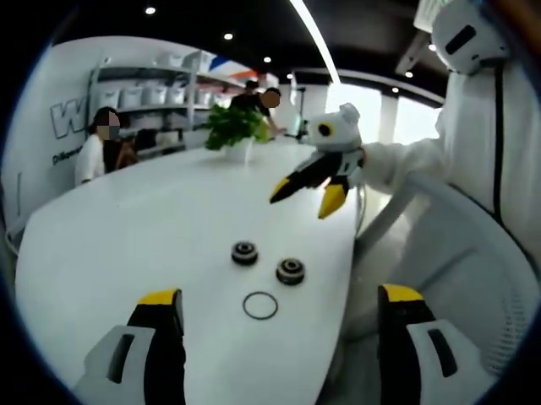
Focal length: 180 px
> Estimate the extra distance from the camera to the spot at x=385, y=214 compared with the spot at x=220, y=321. Report lengths in m. Just the number.
0.13
> How far apart, point to point, are the spot at x=372, y=147 and the spot at x=172, y=75, in m? Just the number.
2.72
> Say the depth of the spot at x=372, y=147. Report lengths in m. Just the number.
0.30
